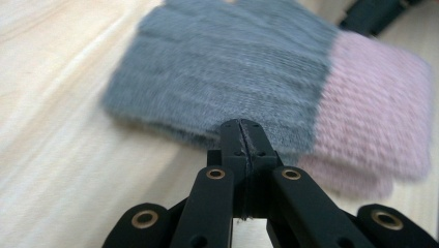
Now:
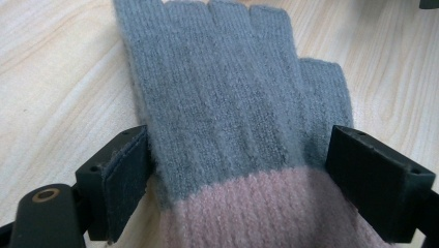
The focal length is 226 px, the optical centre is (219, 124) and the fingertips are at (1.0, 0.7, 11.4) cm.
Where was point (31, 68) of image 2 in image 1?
[36, 37]
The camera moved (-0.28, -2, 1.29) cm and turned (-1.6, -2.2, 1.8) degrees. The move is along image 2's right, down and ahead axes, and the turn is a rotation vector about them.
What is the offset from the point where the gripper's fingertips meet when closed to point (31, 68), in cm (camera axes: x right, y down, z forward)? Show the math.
Match in image 1: (36, 37)
Lens distortion: small
Without the rotation = (36, 37) rotated by (1.6, 2.2, -1.8) degrees = (45, 38)
Shift in y = 38 - 68 = -30 px
Pixels from centre = 38 - 124 = -86 px
Depth = (focal length × move down - pixels from centre × move ahead) / shift = (226 × (-2) - (-86) × 1.29) / (-30) = (-452 - (-110.94)) / (-30) = -341.06 / (-30) = 11.4 cm
Right of the camera = (x - centre x) × depth / focal length = (31 - 219) × 11.4 / 226 = -9.5 cm
Down from the camera = (y - centre y) × depth / focal length = (68 - 124) × 11.4 / 226 = -2.8 cm
From the fingertips = (right, down, depth) - fingertips = (-9.5, -2.8, 11.4) - (1.0, 0.7, 11.4) = (-10.5, -3.5, 0.0) cm
Would the fingertips close on that exact spot? no
